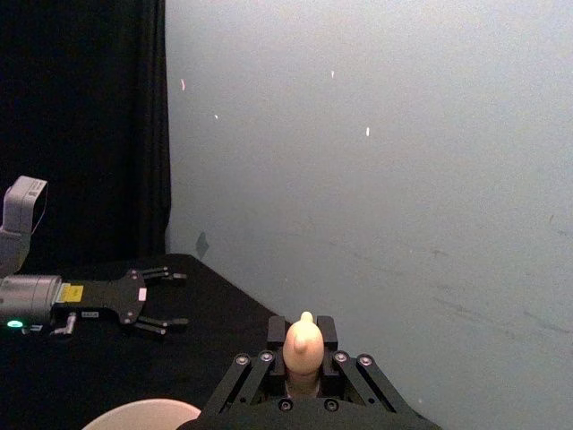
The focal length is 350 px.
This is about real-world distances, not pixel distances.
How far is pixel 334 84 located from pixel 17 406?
60.3cm

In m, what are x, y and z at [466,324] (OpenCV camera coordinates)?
(0.217, 0.130, 0.416)

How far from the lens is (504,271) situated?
1.248ft

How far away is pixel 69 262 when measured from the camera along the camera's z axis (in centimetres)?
96.3

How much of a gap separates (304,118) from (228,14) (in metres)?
0.335

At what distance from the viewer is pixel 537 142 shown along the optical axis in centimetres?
34.7

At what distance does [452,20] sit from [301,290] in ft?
1.515

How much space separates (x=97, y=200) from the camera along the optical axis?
973mm

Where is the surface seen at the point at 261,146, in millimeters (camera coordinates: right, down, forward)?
(-44, -135, 693)

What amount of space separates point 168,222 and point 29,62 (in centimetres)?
52.4

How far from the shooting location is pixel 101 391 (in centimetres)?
46.4

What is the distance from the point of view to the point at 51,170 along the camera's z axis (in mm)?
889

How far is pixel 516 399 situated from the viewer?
38.1 centimetres

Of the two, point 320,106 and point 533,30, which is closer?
point 533,30

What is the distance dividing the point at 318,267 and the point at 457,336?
0.240m

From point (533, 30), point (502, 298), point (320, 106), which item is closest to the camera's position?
point (533, 30)

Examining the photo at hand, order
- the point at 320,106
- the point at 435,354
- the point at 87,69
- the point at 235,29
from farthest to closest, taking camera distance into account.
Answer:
the point at 87,69
the point at 235,29
the point at 320,106
the point at 435,354

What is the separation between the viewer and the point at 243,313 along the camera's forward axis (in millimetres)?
682

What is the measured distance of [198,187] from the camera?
0.914m

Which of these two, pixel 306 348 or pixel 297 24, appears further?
pixel 297 24

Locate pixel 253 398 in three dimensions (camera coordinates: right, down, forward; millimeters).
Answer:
(-10, 60, 115)

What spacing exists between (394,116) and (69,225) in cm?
88.1

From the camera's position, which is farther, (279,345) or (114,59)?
(114,59)
